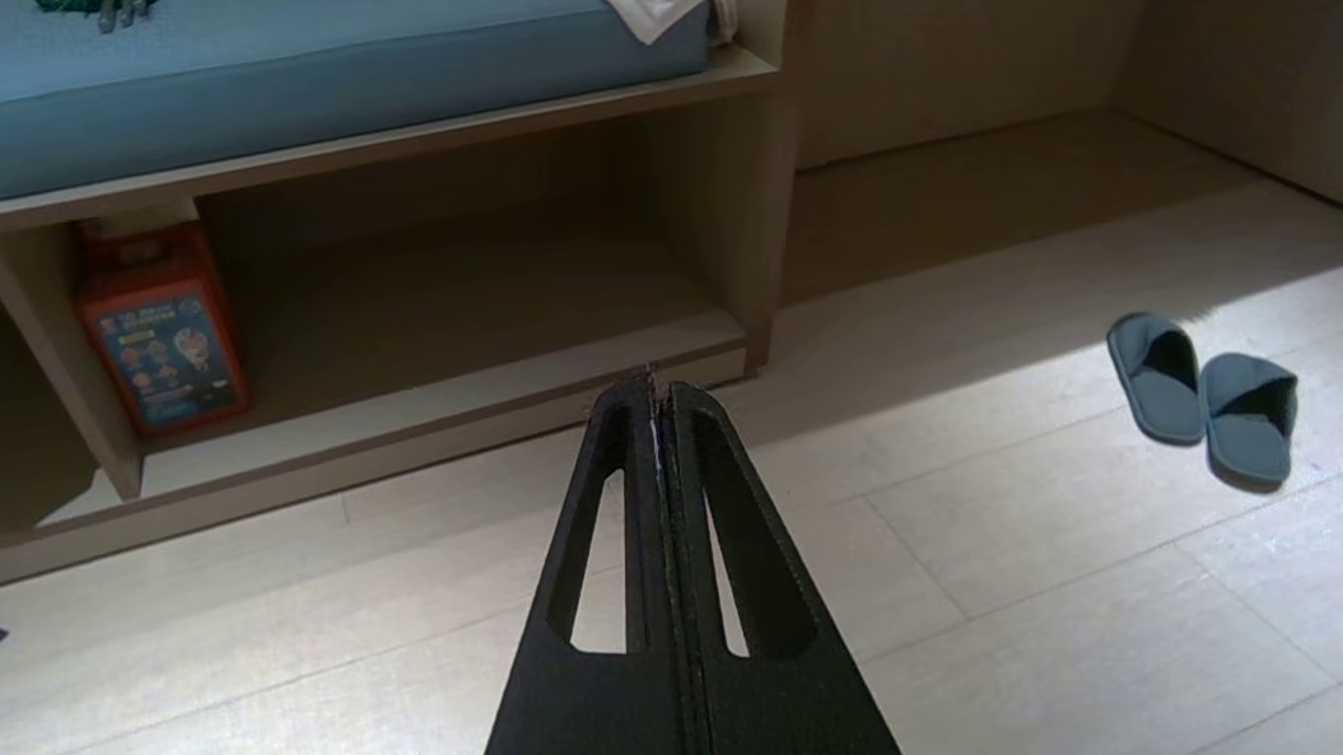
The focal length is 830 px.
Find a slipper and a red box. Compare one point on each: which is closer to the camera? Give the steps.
Slipper: pixel (1150, 346), depth ≈ 113.7 cm
Red box: pixel (154, 312), depth ≈ 91.9 cm
Comparison: 91.9 < 113.7
Closer to the camera: red box
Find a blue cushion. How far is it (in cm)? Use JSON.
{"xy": [279, 60], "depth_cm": 73.2}
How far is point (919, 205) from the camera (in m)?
1.524
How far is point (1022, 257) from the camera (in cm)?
138.6
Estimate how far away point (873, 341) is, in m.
1.234
